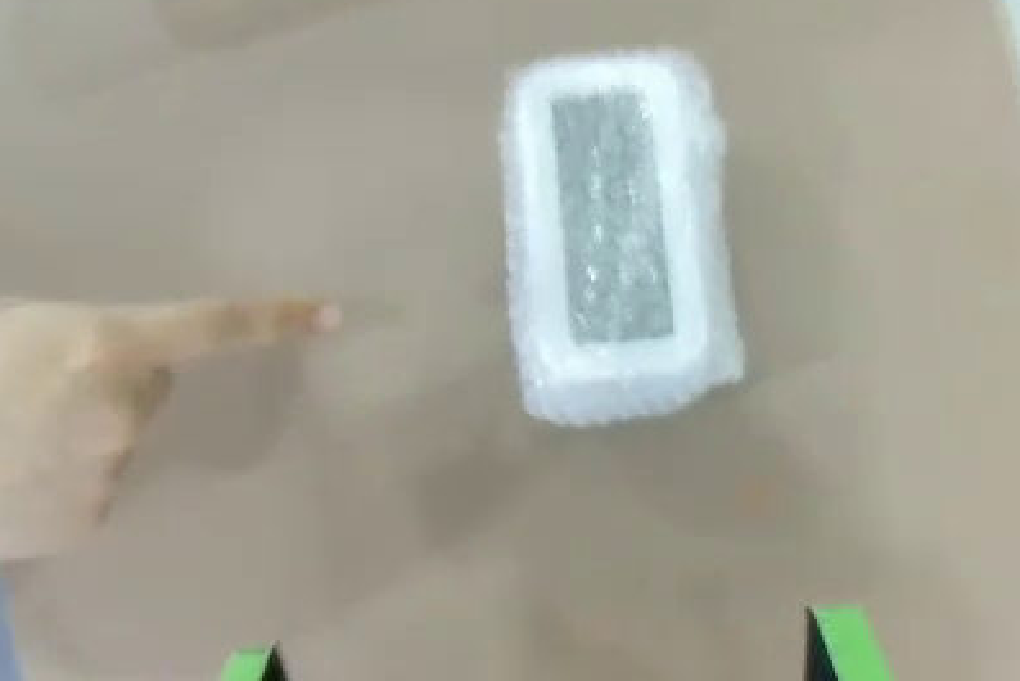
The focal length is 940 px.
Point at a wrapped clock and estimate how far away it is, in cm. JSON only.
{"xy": [620, 229], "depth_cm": 36.6}
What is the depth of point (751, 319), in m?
0.421
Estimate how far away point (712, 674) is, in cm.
42.6
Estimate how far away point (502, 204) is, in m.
0.438
